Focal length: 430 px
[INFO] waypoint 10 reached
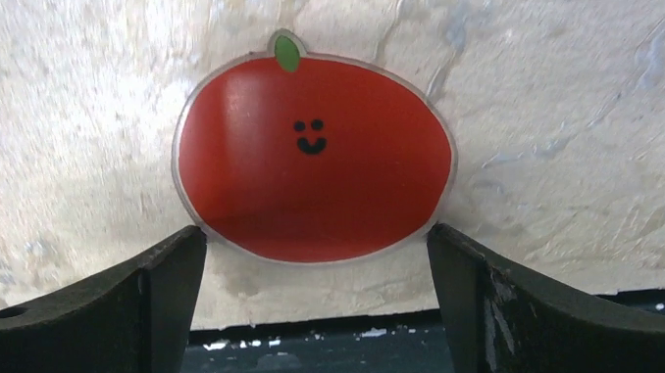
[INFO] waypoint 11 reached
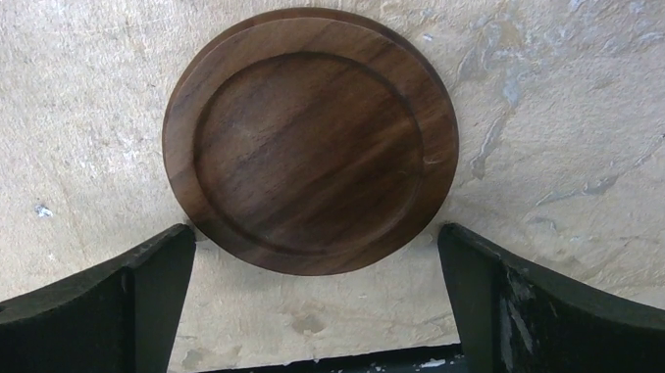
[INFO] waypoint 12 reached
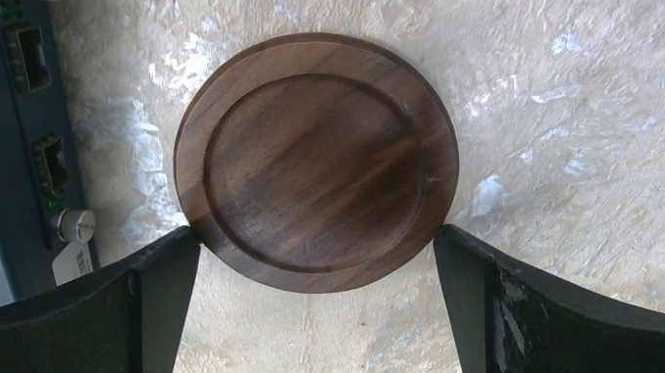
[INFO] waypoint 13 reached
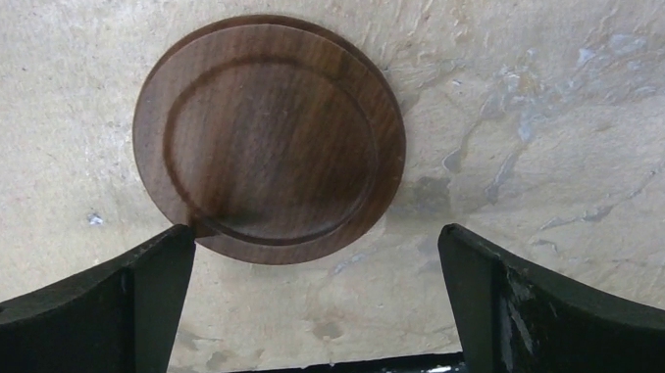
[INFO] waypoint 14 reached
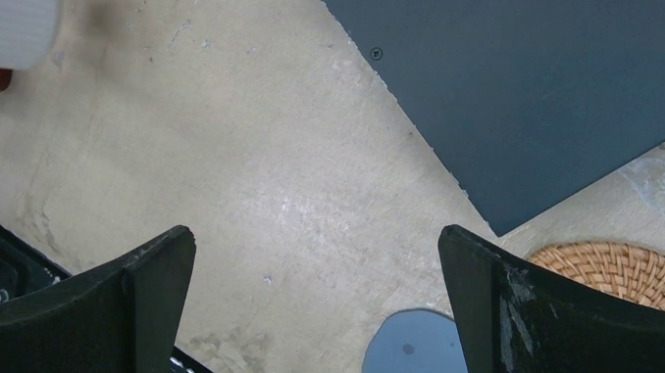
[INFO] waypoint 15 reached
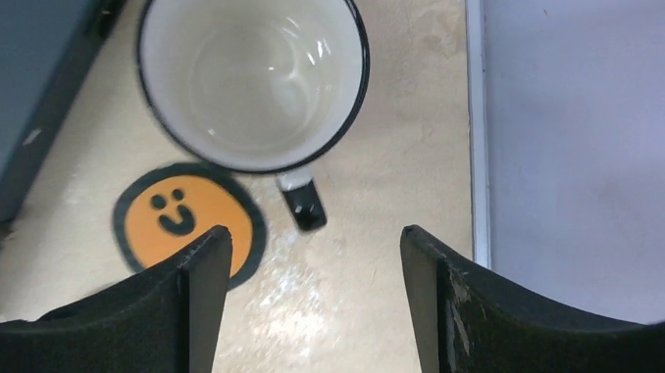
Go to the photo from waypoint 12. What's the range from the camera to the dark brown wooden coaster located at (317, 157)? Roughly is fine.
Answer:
0.13 meters
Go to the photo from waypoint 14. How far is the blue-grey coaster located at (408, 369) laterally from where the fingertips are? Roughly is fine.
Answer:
Right: 0.06 meters
